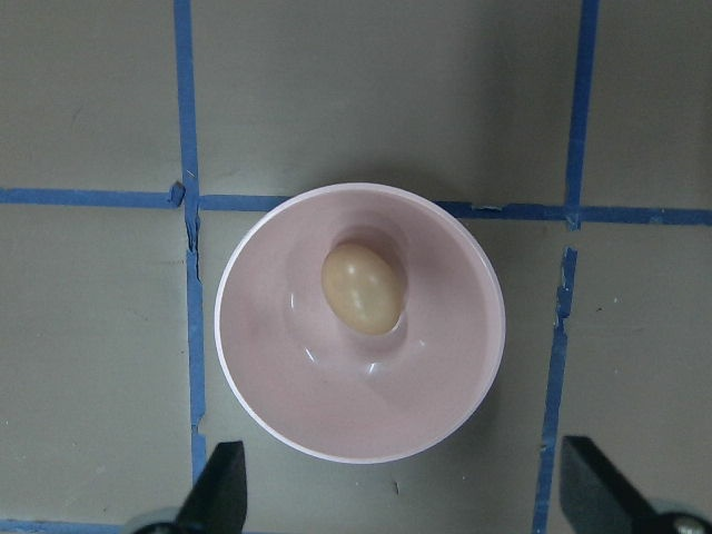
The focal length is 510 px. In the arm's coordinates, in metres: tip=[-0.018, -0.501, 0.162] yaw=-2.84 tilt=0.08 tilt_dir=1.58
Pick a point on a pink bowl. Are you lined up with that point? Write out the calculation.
Pink bowl: pixel (347, 395)
Spot straight below the gripper: (386, 326)
Gap right in the picture ≈ -0.023 m
Gap up in the picture ≈ -0.048 m
Picture right, in the arm's axes = (cos(yaw), sin(yaw)) = (cos(-2.84), sin(-2.84)) = (-0.955, -0.297)
Picture up, in the arm's axes = (-sin(yaw), cos(yaw)) = (0.297, -0.955)
Move = gap right × picture right + gap up × picture up = -0.023 × (-0.955, -0.297) + (-0.048) × (0.297, -0.955) = (0.008, 0.053) m
Goal = tip + move = (-0.018, -0.501) + (0.008, 0.053) = (-0.010, -0.448) m
Distance to move = √(0.008² + 0.053²) = 0.054 m
Lined up (within 0.02 m)? 0.054 ≥ 0.02, so no
